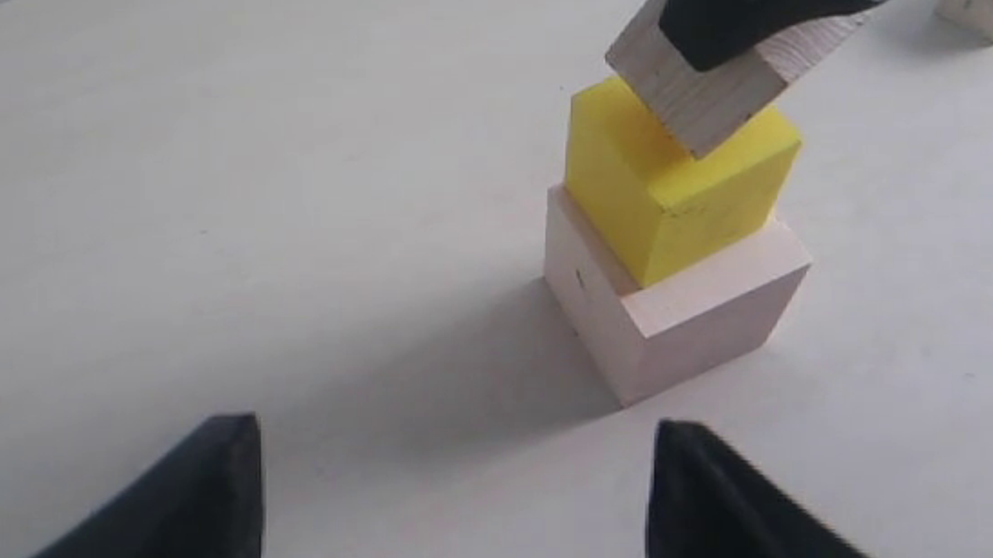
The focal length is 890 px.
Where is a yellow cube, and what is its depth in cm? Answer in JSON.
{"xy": [665, 209], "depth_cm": 31.0}
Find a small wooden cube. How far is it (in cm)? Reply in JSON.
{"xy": [653, 339], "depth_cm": 35.5}
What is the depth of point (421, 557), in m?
0.385
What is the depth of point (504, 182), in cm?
48.9
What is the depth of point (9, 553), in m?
0.396
